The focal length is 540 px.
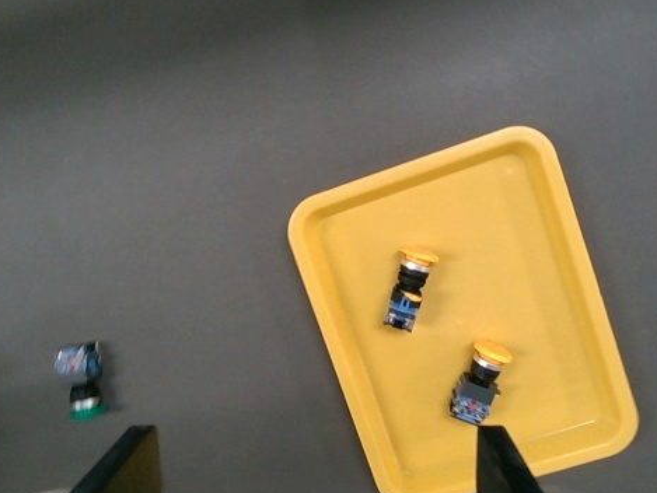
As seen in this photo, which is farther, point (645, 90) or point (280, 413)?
point (280, 413)

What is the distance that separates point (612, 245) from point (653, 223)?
0.04 metres

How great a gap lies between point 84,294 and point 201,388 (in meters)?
0.16

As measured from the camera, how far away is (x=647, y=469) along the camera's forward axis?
53.9 cm

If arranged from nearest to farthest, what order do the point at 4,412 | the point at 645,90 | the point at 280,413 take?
the point at 645,90 < the point at 280,413 < the point at 4,412

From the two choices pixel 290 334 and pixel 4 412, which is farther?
pixel 4 412

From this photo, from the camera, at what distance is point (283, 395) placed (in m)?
0.58

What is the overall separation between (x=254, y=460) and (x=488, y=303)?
30.3cm

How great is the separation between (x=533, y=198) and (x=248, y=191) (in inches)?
11.25

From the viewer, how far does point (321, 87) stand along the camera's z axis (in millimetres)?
544

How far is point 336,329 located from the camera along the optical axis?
1.772 ft

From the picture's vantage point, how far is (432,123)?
0.53m

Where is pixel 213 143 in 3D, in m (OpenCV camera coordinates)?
(-0.118, -0.106, 0.563)

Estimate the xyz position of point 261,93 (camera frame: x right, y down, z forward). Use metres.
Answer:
(-0.068, -0.155, 0.552)

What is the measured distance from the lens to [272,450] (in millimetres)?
585

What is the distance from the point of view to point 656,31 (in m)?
0.50

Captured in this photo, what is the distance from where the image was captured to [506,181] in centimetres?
53.1

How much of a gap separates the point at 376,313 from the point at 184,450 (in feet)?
0.86

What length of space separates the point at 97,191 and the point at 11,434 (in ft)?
0.98

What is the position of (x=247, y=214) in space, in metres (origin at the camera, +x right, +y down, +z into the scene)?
(-0.084, -0.032, 0.565)

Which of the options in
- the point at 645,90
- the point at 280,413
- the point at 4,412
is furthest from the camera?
the point at 4,412

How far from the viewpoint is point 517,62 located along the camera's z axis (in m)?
0.52

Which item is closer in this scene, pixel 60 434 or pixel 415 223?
pixel 415 223
